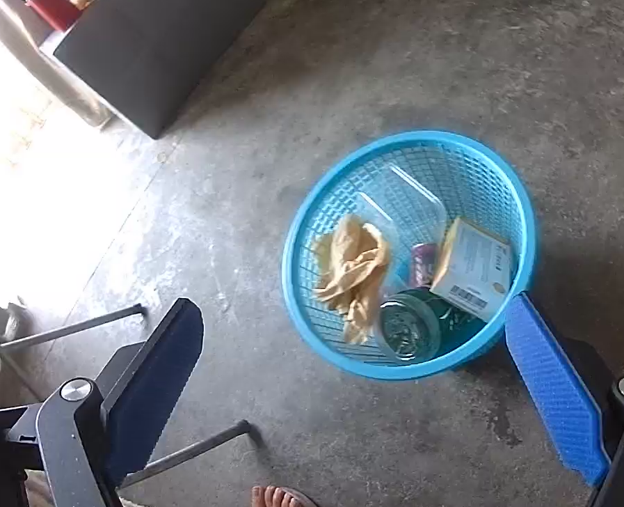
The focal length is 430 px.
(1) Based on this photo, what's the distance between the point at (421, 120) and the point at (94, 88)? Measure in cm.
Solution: 83 cm
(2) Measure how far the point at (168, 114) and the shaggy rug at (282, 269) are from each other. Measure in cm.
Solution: No shaggy rug in this image
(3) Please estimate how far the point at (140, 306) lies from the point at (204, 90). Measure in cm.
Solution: 63 cm
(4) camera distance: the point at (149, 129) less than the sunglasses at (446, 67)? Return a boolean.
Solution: Not visible
